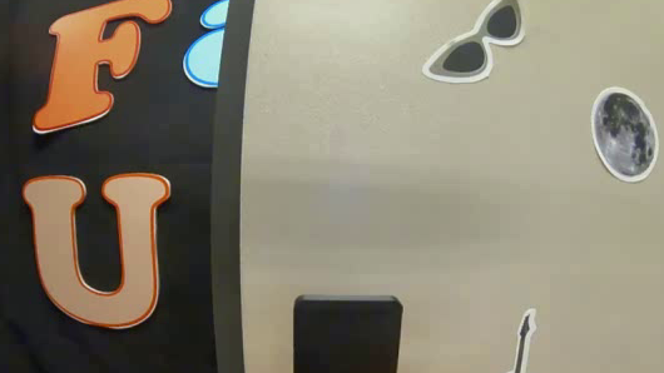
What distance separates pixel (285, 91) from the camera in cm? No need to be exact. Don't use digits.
fifteen centimetres
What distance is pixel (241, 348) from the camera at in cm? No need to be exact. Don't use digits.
fifteen centimetres
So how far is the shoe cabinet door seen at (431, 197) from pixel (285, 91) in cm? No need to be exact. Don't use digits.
seven centimetres
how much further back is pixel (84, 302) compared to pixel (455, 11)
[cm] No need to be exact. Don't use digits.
forty-four centimetres
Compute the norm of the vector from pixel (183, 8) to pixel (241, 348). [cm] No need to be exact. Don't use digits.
seventy-five centimetres
